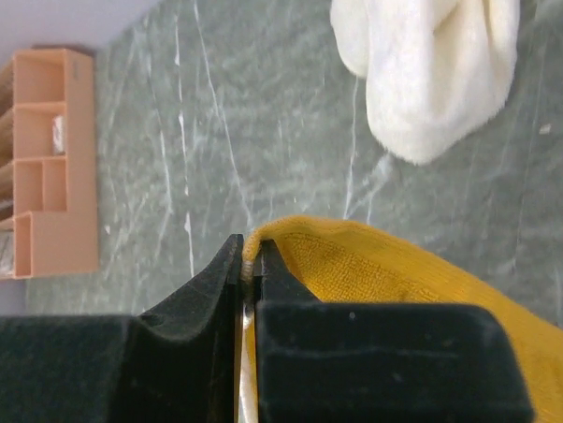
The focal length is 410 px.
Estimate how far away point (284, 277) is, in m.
0.099
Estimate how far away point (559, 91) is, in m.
0.231
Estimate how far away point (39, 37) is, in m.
0.580
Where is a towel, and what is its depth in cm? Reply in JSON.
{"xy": [425, 25], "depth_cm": 22.3}
